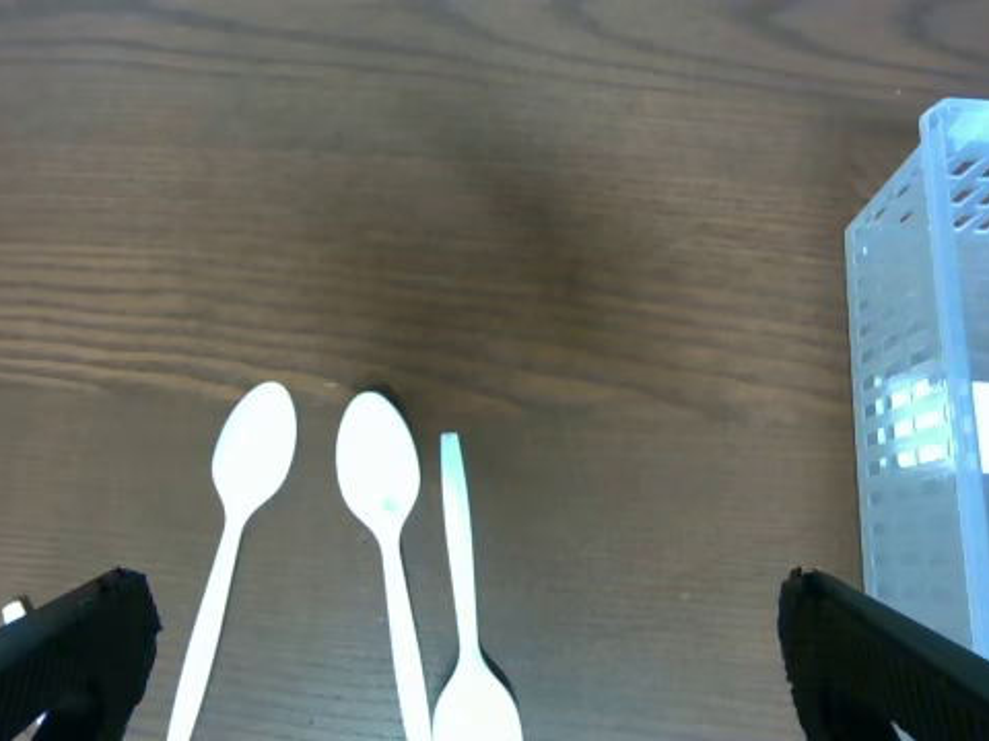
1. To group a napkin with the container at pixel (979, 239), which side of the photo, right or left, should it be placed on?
right
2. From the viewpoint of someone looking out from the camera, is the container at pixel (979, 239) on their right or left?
right
